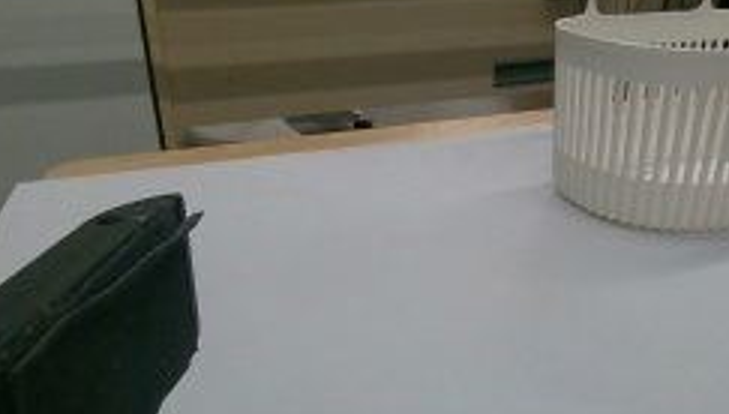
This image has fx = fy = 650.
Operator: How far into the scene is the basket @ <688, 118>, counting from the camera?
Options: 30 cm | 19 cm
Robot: 30 cm
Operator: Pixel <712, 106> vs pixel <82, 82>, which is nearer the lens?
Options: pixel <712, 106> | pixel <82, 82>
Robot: pixel <712, 106>
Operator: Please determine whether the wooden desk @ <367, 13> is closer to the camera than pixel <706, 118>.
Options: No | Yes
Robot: No
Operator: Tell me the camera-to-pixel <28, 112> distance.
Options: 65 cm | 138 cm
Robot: 138 cm
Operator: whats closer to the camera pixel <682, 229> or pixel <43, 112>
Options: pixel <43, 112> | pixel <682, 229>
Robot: pixel <682, 229>
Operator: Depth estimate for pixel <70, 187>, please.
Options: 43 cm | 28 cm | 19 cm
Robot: 43 cm
